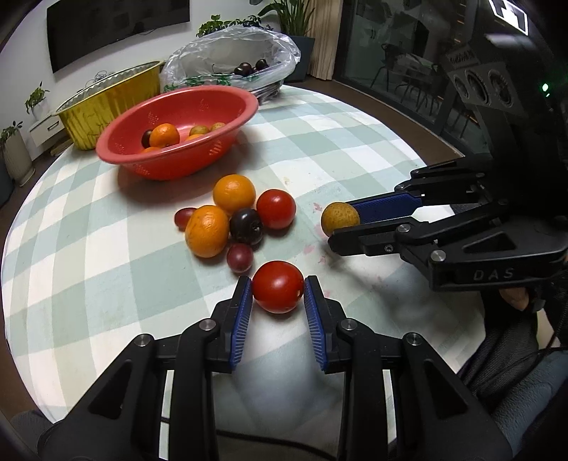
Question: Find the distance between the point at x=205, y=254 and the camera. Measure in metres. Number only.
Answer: 0.145

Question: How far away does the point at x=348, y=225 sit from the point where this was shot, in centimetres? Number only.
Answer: 13.5

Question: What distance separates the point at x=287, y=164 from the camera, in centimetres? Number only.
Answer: 23.9

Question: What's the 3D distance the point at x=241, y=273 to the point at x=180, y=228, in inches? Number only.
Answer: 2.8

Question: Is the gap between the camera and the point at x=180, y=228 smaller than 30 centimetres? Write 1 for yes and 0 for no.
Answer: 1

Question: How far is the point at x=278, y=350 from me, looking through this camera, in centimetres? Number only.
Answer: 12.3

